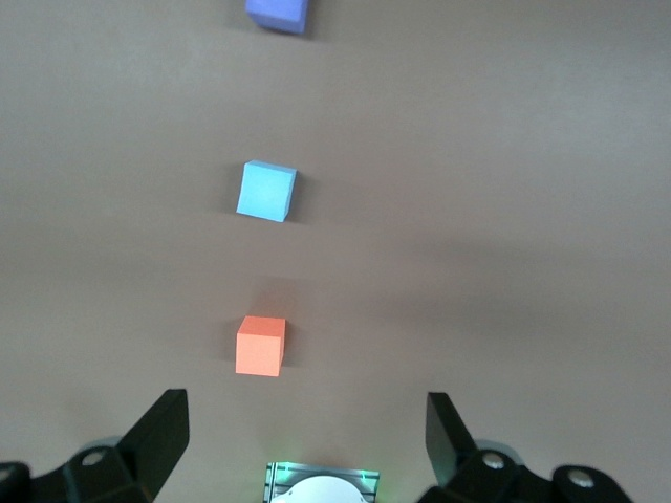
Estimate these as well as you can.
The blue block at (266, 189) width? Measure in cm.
6 centimeters
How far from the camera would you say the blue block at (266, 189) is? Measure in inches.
20 inches
